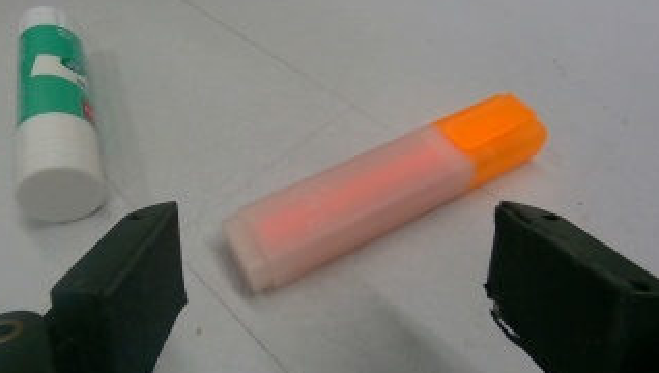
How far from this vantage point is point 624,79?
20.7 centimetres

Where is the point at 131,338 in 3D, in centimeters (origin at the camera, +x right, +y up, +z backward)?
(-3.1, -2.4, -6.7)

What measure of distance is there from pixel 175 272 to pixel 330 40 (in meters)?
0.157

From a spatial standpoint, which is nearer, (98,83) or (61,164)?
(61,164)

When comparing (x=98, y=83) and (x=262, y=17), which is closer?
(x=98, y=83)

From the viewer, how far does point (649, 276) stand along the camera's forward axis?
69mm

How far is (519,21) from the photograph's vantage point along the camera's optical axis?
23.2 cm

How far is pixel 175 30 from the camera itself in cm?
21.6

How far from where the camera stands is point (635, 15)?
240 millimetres

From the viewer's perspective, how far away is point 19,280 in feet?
0.428

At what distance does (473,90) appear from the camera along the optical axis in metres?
0.198

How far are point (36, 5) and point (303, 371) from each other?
9.08 inches

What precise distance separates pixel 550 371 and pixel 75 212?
0.138m

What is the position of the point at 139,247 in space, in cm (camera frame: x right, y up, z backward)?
(-3.2, -1.0, -7.3)

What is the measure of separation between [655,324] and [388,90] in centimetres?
14.4

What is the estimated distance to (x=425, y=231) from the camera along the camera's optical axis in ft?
0.498

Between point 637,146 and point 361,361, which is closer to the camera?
point 361,361

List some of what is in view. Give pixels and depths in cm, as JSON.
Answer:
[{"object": "highlighter", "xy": [386, 191], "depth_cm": 14.3}]
